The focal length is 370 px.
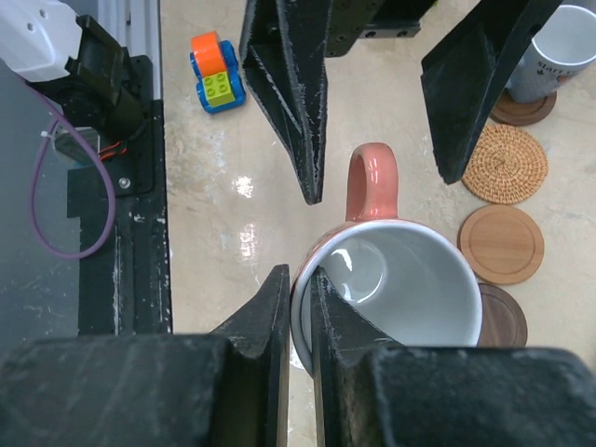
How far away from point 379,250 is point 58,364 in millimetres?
152

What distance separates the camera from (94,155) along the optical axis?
0.430 meters

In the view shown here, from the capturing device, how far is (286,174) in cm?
44.8

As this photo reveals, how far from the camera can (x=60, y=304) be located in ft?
1.417

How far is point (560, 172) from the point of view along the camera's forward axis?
16.37 inches

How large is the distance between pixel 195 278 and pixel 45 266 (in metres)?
0.191

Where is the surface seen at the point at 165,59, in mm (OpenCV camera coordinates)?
(-195, -236, 505)

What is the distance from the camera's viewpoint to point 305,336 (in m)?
0.122

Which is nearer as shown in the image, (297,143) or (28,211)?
(297,143)

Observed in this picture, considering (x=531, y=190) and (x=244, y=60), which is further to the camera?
(x=531, y=190)

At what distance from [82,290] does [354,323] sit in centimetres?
44.6

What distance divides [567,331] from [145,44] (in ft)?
2.077

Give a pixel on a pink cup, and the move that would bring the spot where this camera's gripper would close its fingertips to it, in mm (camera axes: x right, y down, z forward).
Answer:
(396,288), offset (43, 9, 19)

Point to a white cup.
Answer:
[559,56]

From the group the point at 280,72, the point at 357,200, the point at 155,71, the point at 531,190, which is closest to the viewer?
the point at 357,200

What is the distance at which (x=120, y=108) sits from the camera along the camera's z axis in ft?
1.367

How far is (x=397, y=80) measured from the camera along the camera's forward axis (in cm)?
46.3

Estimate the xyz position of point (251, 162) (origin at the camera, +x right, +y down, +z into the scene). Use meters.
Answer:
(-0.066, -0.083, 0.456)

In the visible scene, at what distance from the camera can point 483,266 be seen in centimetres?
39.5
